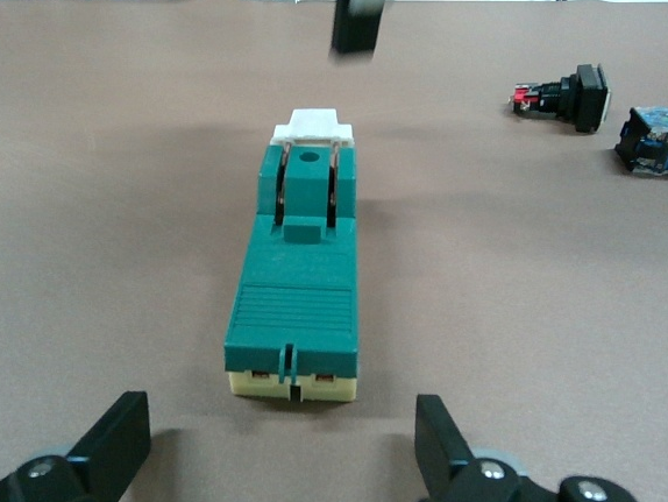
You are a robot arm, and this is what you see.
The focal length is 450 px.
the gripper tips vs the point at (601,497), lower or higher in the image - Higher.
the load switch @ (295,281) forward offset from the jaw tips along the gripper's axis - 5 millimeters.
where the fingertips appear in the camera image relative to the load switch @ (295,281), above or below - Below.
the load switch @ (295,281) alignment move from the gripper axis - 4 millimeters to the right; 50 millimeters up.
